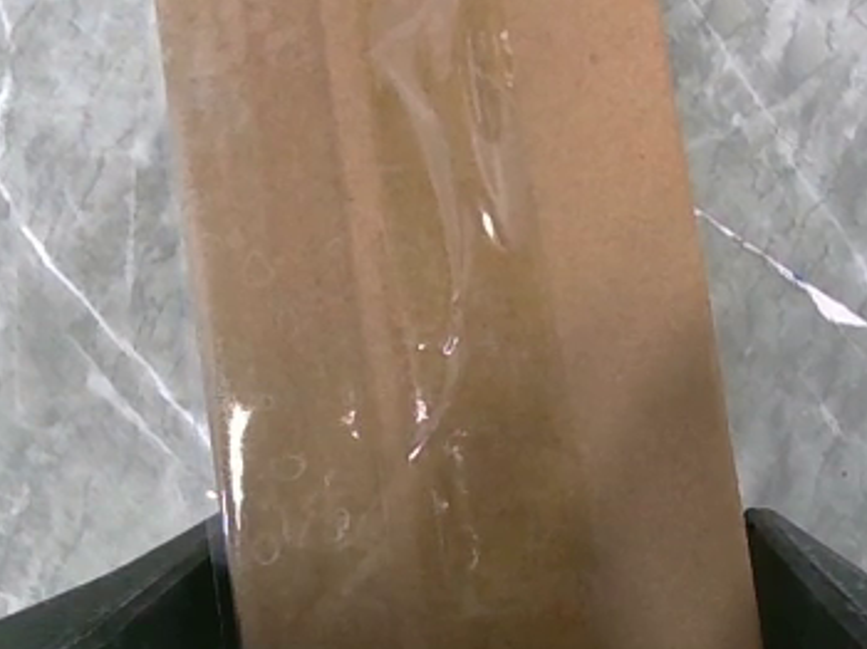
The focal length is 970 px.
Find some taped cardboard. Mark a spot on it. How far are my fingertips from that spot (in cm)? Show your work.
Where the fingertips would meet: at (508, 527), depth ≈ 14.9 cm
Taped cardboard: at (476, 454), depth ≈ 11.4 cm
Forward = object depth − fingertip depth = 11.4 − 14.9 = -3.5 cm
Right of the fingertips ≈ -0.2 cm
Down from the fingertips ≈ -1.3 cm
Total distance = √(forward² + right² + down²) = √((-3.5)² + (-0.2)² + (-1.3)²) = 3.7 cm
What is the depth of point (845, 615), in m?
0.101
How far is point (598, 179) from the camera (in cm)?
11.7
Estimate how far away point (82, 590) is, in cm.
10.5
